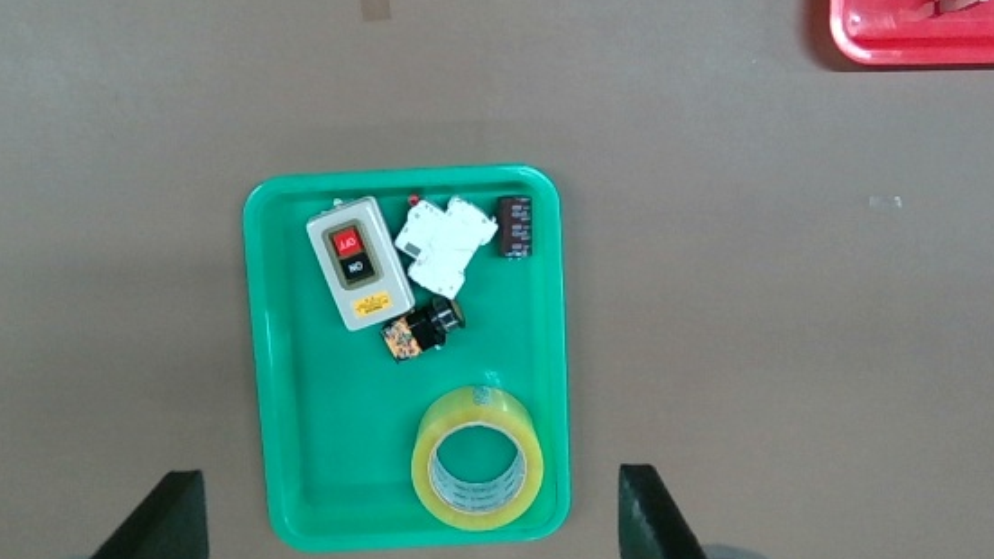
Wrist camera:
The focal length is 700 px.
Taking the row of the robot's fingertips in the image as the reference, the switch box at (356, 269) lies above it.
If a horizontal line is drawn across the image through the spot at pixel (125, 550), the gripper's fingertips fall above it.
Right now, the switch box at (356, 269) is 41 cm from the gripper tips.
